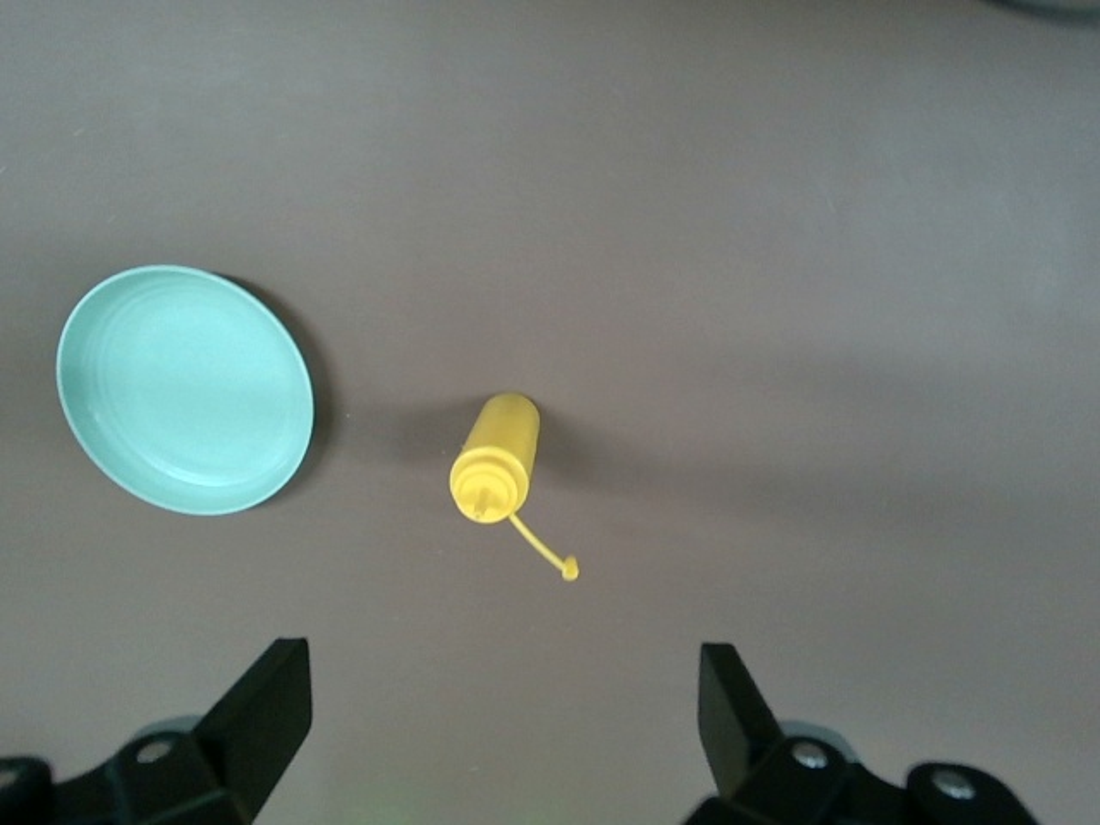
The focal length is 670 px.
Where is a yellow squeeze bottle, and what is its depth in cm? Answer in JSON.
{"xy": [490, 473], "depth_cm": 38.8}
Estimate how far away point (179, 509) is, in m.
0.531
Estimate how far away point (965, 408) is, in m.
0.515
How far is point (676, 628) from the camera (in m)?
0.581
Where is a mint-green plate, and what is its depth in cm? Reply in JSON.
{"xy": [184, 394], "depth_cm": 52.4}
